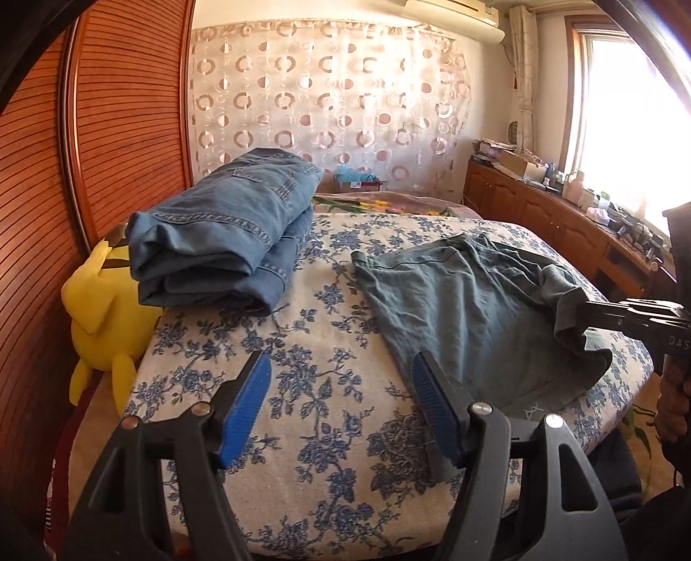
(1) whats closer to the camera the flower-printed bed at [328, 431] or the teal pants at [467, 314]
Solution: The flower-printed bed
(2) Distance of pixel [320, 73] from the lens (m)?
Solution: 1.52 meters
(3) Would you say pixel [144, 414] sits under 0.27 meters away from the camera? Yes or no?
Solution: Yes
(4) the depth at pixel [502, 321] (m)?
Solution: 0.24 meters
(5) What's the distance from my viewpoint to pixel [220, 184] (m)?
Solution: 0.25 meters
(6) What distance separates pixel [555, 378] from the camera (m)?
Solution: 0.18 meters
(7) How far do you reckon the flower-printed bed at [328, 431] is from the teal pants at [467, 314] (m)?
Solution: 0.18 meters
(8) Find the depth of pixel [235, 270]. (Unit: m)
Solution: 0.21 meters
